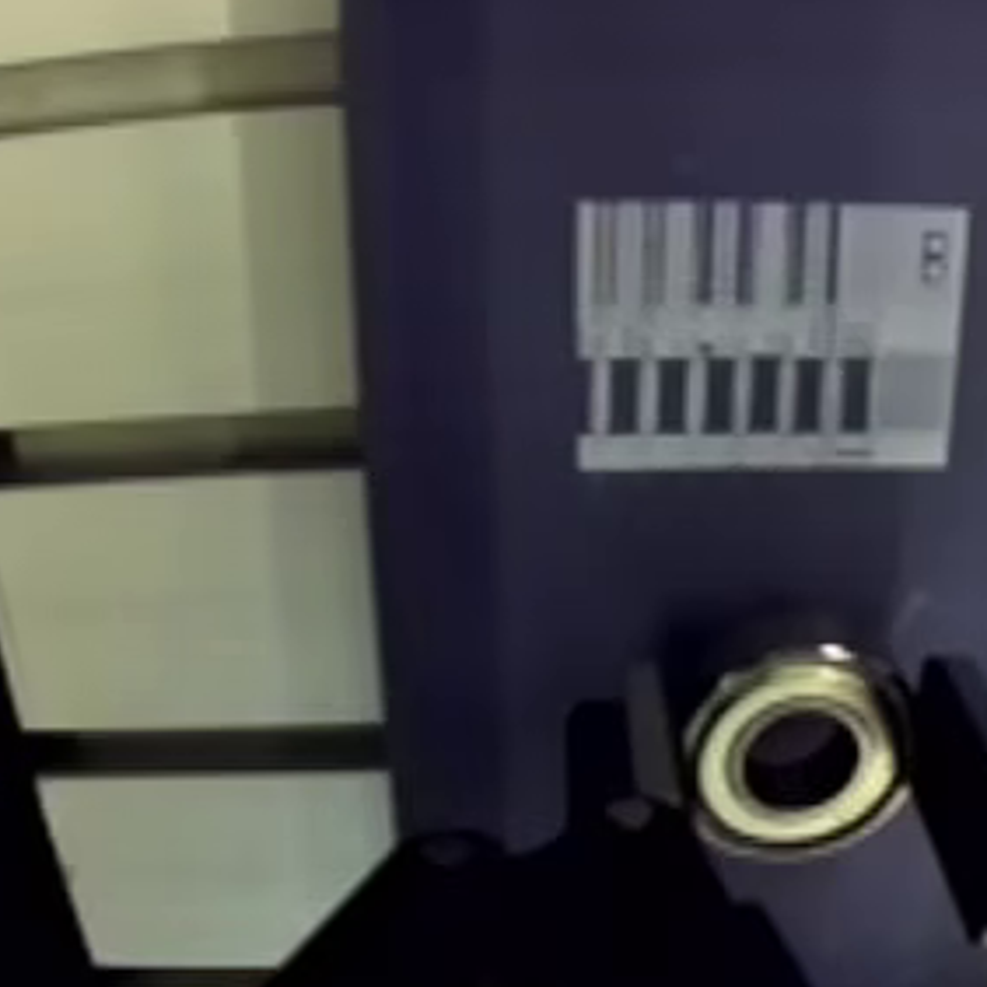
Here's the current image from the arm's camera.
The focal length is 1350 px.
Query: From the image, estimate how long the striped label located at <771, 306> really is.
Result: approximately 1.9 inches
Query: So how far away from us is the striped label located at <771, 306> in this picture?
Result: approximately 6.5 inches
